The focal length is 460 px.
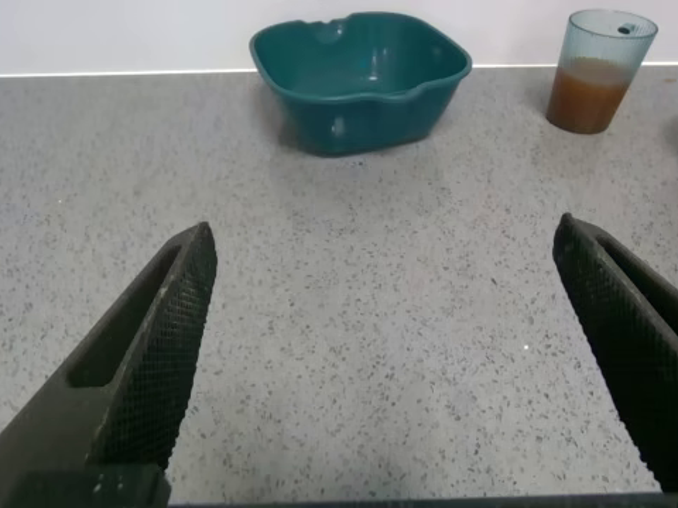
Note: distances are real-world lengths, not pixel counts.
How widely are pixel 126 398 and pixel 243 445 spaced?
8.38 inches

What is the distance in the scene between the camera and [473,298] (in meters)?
0.341

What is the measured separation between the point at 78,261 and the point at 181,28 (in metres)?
0.377

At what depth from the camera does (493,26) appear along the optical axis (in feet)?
1.971

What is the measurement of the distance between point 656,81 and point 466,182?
1.223 ft

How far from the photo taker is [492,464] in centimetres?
25.5

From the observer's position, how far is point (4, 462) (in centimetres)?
6.3

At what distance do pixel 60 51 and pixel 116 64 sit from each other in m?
0.072

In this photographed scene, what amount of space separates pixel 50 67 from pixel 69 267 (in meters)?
0.412

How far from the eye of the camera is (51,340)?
12.70 inches

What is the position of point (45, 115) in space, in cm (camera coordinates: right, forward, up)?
(-35.2, 55.4, 16.7)

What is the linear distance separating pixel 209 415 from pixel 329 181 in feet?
0.816

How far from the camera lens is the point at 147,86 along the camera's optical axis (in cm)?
60.4

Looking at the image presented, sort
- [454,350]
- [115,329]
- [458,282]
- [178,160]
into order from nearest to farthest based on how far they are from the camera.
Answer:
[115,329] → [454,350] → [458,282] → [178,160]

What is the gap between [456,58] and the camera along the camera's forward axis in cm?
47.7

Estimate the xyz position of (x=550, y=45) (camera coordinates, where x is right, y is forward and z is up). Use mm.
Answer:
(292, 617, 288)

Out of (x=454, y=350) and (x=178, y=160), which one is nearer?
(x=454, y=350)

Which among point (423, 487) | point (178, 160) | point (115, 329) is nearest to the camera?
point (115, 329)

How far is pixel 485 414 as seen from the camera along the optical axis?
0.907 ft

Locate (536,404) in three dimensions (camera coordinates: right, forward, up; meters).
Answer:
(0.123, 0.280, -0.094)

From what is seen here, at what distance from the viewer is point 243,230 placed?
0.399 m

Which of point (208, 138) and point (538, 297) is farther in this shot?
point (208, 138)

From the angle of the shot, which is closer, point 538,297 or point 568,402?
point 568,402
